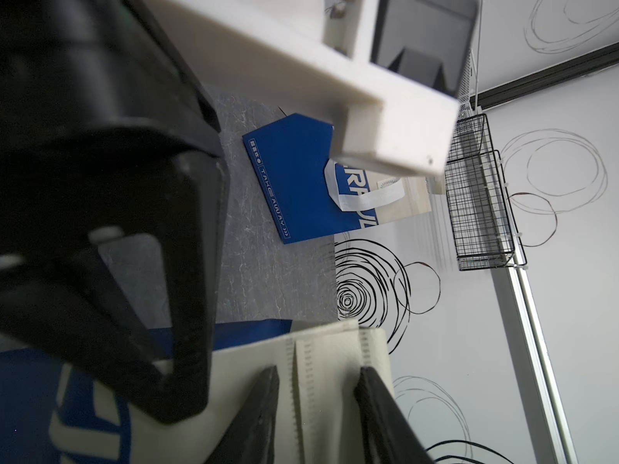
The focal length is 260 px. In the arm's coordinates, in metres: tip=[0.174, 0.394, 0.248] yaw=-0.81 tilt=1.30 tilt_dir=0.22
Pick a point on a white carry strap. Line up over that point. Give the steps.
White carry strap: at (379, 197)
Going straight down, the gripper lands at: (321, 379)
Gap right in the image ≈ 0.226 m
Gap up in the image ≈ 0.231 m
Image right, in the arm's axes = (cos(yaw), sin(yaw)) = (cos(-0.81), sin(-0.81)) = (0.689, -0.724)
Image up, in the arm's axes = (-sin(yaw), cos(yaw)) = (0.724, 0.689)
Move = gap right × image right + gap up × image up = 0.226 × (0.689, -0.724) + 0.231 × (0.724, 0.689) = (0.323, -0.004) m
New position = tip + move = (0.174, 0.394) + (0.323, -0.004) = (0.497, 0.390) m
Distance to move = √(0.323² + (-0.004)²) = 0.323 m
Already lined up (within 0.02 m)? 0.323 ≥ 0.02, so no
